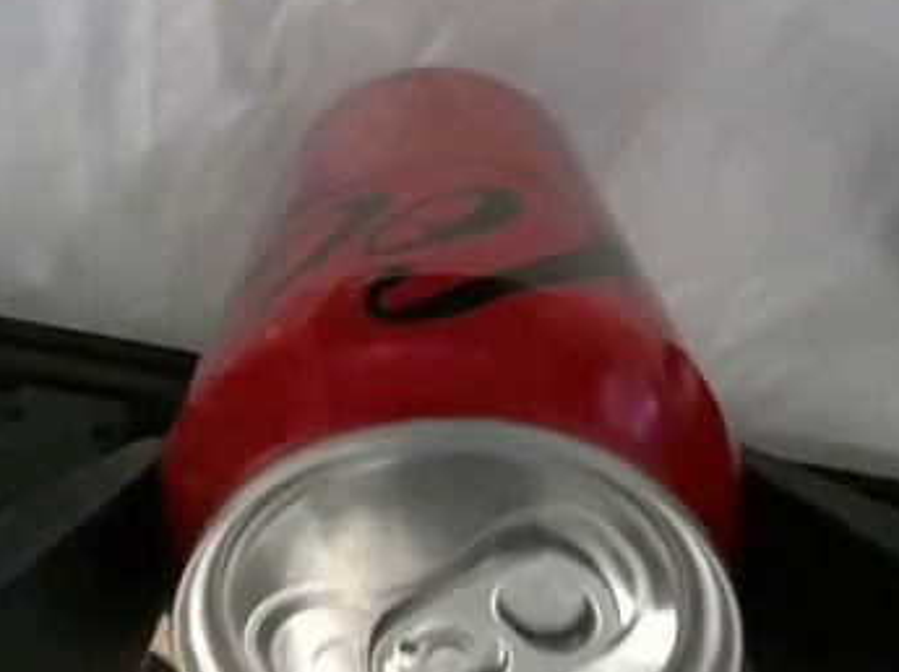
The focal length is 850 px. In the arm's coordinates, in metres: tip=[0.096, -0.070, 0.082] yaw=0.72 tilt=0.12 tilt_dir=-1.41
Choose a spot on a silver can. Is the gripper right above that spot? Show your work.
Silver can: pixel (459, 616)
Going straight down, the gripper lands at: (414, 483)
Error right in the picture ≈ 0.003 m
Error up in the picture ≈ 0.009 m, after correcting for the viewing angle (in raw pixels, the point is below the landing spot)
Picture right, in the arm's axes = (cos(yaw), sin(yaw)) = (cos(0.72), sin(0.72)) = (0.752, 0.659)
Picture up, in the arm's axes = (-sin(yaw), cos(yaw)) = (-0.659, 0.752)
Move = error right × picture right + error up × picture up = 0.003 × (0.752, 0.659) + 0.009 × (-0.659, 0.752) = (-0.004, 0.009) m
Goal = tip + move = (0.096, -0.070) + (-0.004, 0.009) = (0.092, -0.061) m
Distance to move = √((-0.004)² + 0.009²) = 0.010 m
Lined up (within 0.02 m)? 0.010 < 0.02, so yes
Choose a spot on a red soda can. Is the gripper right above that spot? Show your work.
Red soda can: pixel (452, 467)
Going straight down, the gripper lands at: (414, 483)
Error right in the picture ≈ 0.001 m
Error up in the picture ≈ 0.023 m
Picture right, in the arm's axes = (cos(yaw), sin(yaw)) = (cos(0.72), sin(0.72)) = (0.752, 0.659)
Picture up, in the arm's axes = (-sin(yaw), cos(yaw)) = (-0.659, 0.752)
Move = error right × picture right + error up × picture up = 0.001 × (0.752, 0.659) + 0.023 × (-0.659, 0.752) = (-0.014, 0.018) m
Goal = tip + move = (0.096, -0.070) + (-0.014, 0.018) = (0.082, -0.052) m
Distance to move = √((-0.014)² + 0.018²) = 0.023 m
Lined up (within 0.02 m)? 0.023 ≥ 0.02, so no
